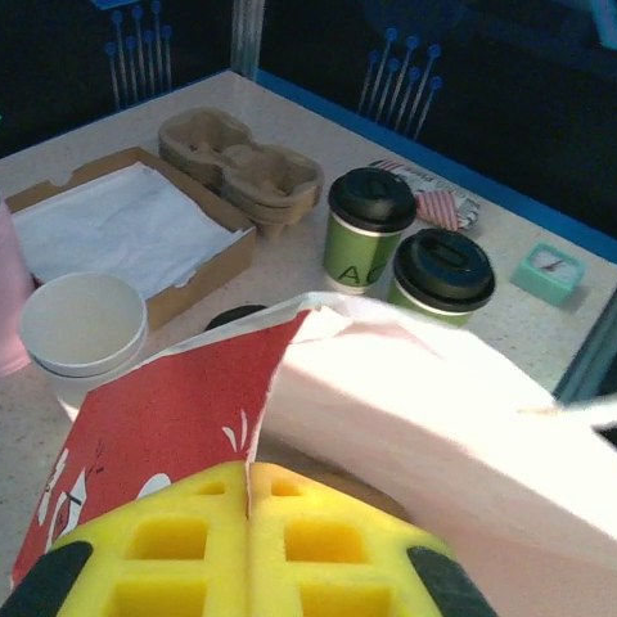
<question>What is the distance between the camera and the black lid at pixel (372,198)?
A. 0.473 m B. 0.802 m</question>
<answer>A</answer>
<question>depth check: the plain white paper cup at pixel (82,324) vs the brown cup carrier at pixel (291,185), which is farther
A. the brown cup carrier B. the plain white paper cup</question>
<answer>A</answer>
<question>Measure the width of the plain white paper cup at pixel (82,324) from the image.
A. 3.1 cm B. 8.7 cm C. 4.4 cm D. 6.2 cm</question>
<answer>B</answer>
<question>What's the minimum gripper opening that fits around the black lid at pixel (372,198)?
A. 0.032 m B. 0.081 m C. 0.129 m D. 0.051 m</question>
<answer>B</answer>
